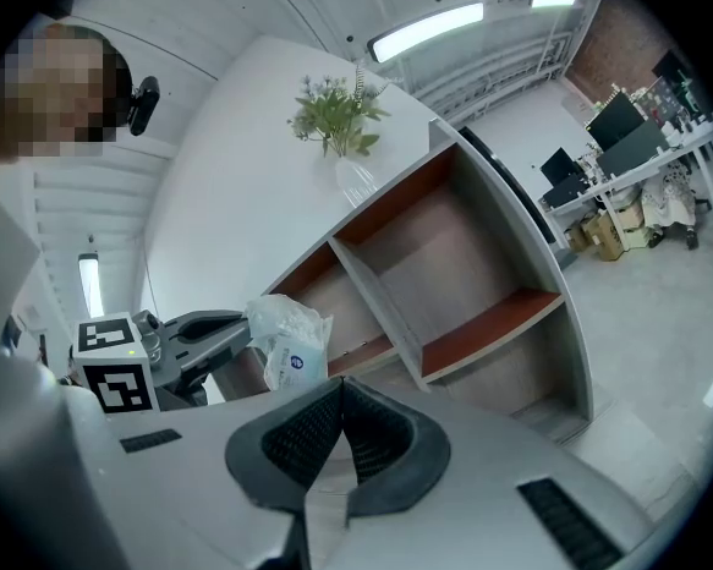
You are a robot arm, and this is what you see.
does the spot at 278,303 sit closer to the lens than the spot at 400,191 does
=> Yep
distance from camera to the spot at 187,328?
=> Roughly 16.4 cm from the viewpoint.
Give me the depth of the spot at 198,241.
=> Maybe 69.3 cm.
Report the depth value at the spot at 210,338.
=> Maybe 16.0 cm.
What depth would a depth sensor at the camera report for the spot at 412,151?
=> It's roughly 35.8 cm from the lens.
What's the depth to the spot at 374,345?
=> It's 36.5 cm away.
